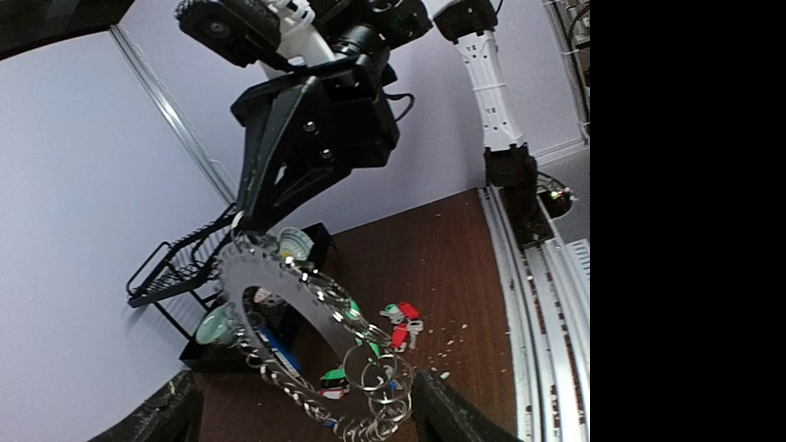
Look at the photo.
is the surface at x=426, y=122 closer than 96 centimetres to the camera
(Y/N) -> Y
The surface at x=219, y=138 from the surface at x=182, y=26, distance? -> 79.9 centimetres
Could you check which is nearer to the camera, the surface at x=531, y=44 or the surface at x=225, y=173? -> The surface at x=531, y=44
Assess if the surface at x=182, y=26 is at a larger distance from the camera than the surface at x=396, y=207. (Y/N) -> N
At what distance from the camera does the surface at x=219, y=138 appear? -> 88.3 centimetres
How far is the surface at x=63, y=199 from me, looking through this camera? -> 56.1 centimetres
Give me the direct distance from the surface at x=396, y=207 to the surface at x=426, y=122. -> 24.4 centimetres
